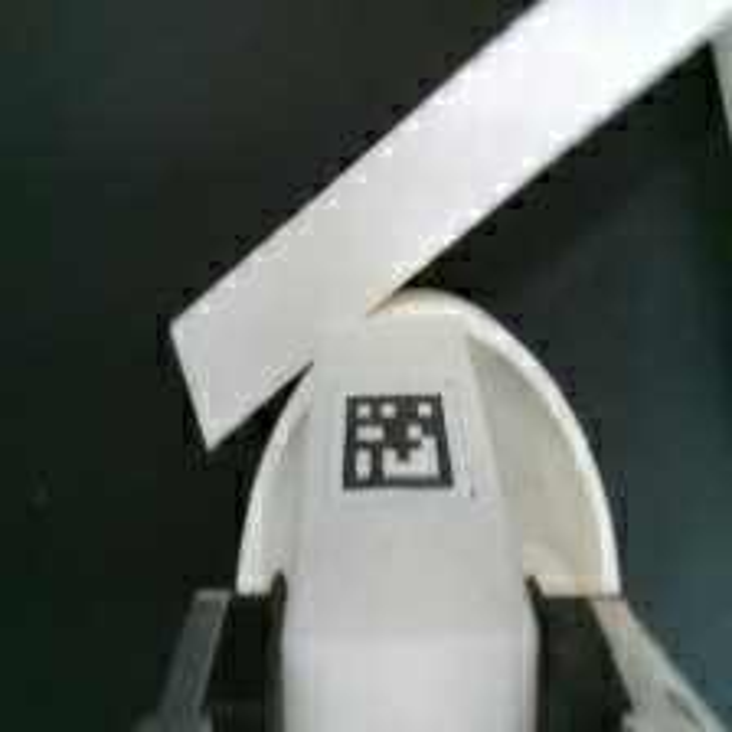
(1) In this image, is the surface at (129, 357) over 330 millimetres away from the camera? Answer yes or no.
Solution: no
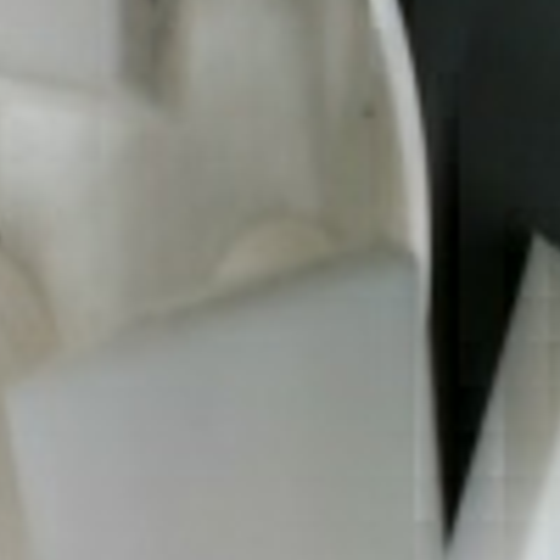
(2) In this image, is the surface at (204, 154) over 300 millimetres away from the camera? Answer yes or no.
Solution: no
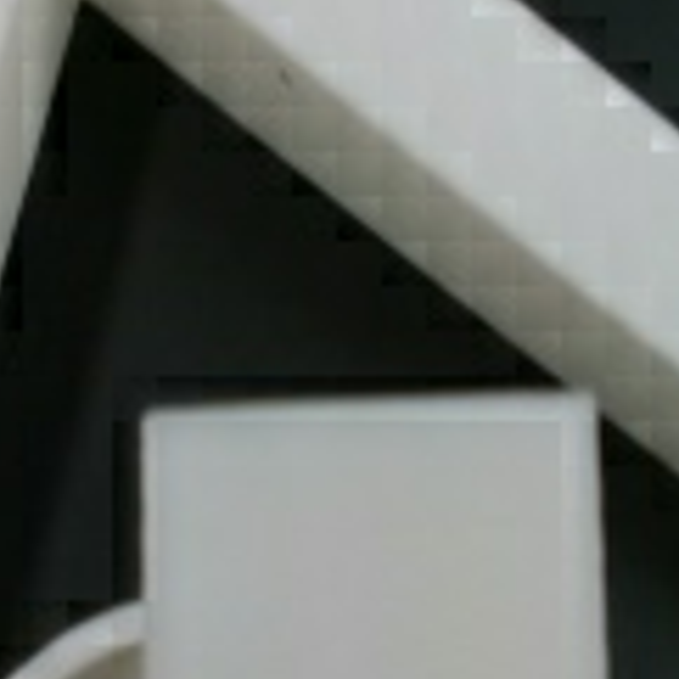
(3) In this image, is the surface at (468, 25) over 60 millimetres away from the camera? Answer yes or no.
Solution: yes
